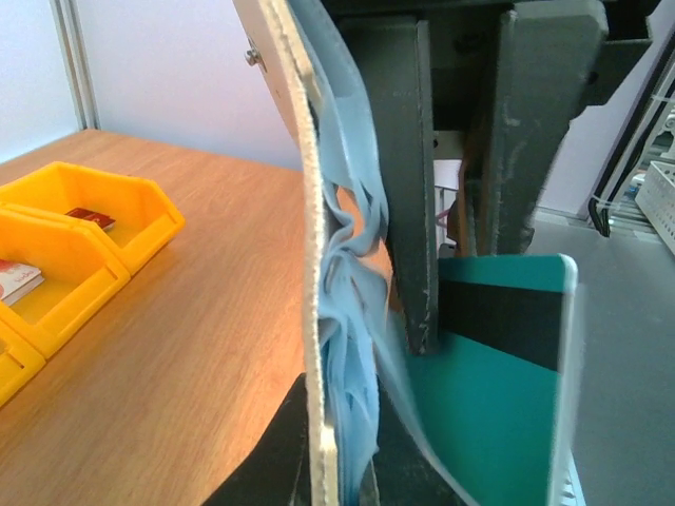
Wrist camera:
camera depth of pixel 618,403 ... 16.4 inches
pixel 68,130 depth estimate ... 32.3 inches
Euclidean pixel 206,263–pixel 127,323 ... 4.9 inches
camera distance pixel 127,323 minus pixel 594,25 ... 13.4 inches
